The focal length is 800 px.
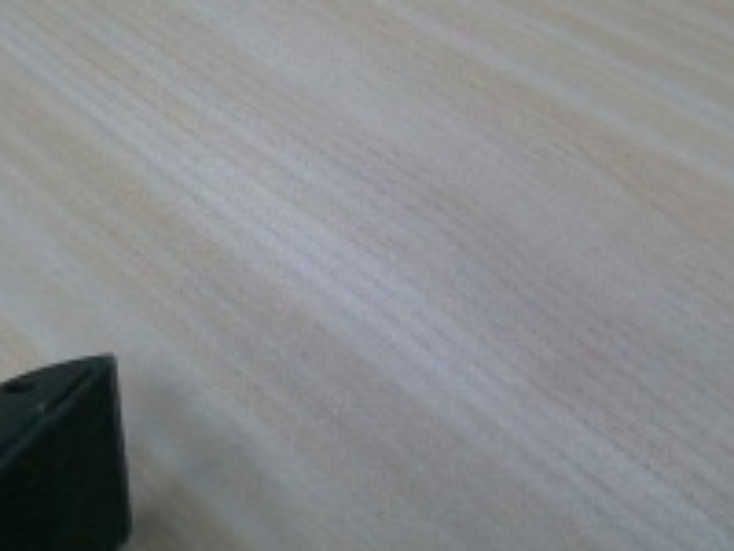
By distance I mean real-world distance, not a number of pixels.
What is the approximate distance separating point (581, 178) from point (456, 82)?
0.027 meters

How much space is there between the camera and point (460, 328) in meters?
0.109

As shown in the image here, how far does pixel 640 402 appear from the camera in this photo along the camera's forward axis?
10.1cm

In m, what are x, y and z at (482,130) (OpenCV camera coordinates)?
(0.018, -0.023, 0.126)

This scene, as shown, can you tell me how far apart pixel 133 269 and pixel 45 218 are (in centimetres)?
1.7

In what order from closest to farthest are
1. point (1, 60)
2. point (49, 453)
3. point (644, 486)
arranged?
point (49, 453), point (644, 486), point (1, 60)

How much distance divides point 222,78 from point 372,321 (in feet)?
0.170

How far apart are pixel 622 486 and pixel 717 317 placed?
0.094ft

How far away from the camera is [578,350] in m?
0.106

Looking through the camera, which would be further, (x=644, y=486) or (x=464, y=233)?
(x=464, y=233)

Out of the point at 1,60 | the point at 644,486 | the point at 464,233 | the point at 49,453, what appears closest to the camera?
the point at 49,453

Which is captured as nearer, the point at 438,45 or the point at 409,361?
the point at 409,361

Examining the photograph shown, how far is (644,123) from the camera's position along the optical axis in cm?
12.5

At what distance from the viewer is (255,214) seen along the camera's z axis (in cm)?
12.1

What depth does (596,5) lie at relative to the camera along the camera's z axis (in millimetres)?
139

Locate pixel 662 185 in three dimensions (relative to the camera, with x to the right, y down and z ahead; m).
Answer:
(0.045, -0.014, 0.119)

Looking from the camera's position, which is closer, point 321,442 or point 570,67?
point 321,442

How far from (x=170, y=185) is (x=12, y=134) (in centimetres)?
2.9

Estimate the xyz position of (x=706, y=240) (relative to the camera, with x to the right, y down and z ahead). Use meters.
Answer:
(0.050, -0.005, 0.113)

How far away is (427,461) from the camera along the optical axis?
99 mm

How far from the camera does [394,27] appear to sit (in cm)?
13.9

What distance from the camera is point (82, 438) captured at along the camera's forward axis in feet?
0.239

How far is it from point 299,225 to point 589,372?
1.84 inches
